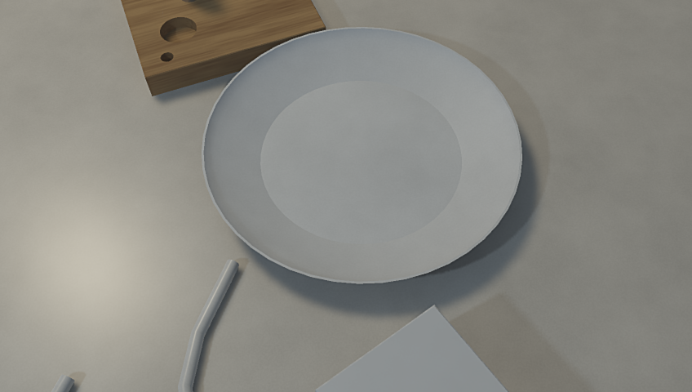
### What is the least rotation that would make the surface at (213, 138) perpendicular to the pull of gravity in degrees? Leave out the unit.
37

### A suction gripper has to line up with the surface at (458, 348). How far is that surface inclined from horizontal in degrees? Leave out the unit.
0

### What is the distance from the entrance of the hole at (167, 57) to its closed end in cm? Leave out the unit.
0.6

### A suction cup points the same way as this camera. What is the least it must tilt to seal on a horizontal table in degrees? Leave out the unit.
33

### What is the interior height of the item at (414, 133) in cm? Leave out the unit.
1.6

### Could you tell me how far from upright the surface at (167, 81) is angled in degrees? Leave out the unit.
0

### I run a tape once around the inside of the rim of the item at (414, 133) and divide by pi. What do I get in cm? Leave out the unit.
17.7

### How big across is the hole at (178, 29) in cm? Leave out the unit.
2.4

